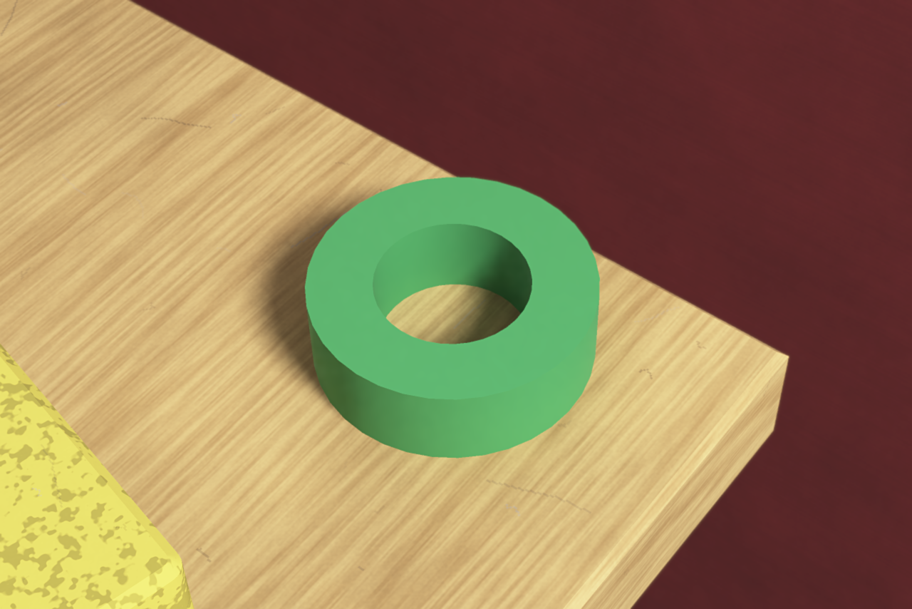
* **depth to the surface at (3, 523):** 11.1 in
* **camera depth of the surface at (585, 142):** 32.1 in
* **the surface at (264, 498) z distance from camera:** 13.0 in
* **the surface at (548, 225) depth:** 13.8 in
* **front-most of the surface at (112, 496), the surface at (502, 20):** The surface at (112, 496)
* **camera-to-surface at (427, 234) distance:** 13.9 in
